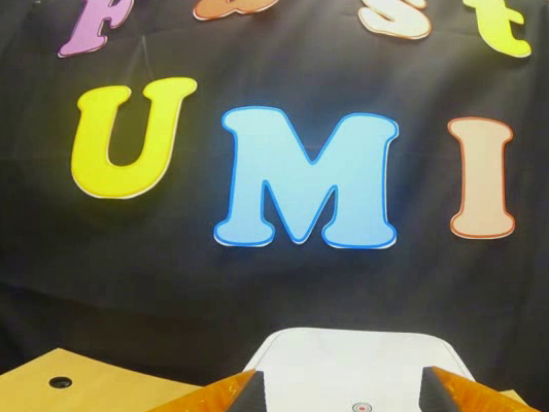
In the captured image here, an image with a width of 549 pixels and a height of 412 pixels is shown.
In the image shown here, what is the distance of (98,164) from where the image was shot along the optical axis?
634 mm

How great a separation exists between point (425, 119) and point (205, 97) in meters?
0.464

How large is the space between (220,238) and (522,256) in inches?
25.38

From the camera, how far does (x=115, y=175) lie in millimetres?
628

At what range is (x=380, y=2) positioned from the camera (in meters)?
0.663

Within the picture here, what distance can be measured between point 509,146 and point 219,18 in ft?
2.485

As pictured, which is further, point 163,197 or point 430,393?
point 163,197

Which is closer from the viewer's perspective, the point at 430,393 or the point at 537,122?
the point at 430,393

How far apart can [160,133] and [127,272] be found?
1.061ft

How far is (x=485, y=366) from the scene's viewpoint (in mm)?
539

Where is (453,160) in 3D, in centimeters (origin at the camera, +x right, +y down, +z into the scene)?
(36.7, -11.7, 60.4)

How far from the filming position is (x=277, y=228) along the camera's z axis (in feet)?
2.038

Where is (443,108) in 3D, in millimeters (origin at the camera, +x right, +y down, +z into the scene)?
(354, -253, 619)

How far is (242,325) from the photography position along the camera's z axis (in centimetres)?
61.1

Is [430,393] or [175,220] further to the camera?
[175,220]

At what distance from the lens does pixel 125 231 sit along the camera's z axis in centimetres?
63.0

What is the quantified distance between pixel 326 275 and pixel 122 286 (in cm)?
43.2

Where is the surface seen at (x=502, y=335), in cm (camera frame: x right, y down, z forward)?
(49.4, 32.5, 54.3)

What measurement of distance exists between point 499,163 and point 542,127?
0.614ft

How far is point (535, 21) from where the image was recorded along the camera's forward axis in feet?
1.954

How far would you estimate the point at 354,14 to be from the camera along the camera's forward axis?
67.2cm
